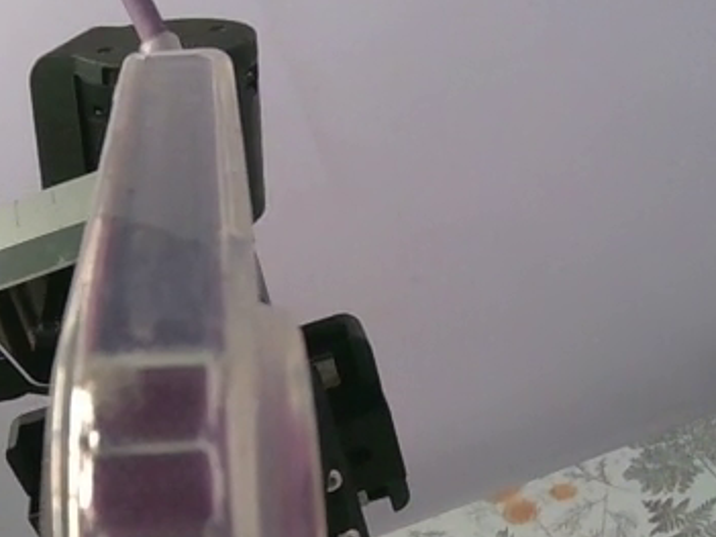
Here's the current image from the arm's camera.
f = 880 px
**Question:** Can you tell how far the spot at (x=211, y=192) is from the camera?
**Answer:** 2.9 inches

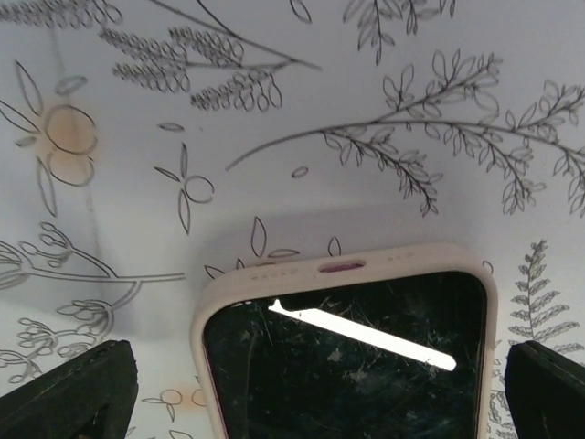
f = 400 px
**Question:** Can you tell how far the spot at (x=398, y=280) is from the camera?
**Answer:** 3.6 inches

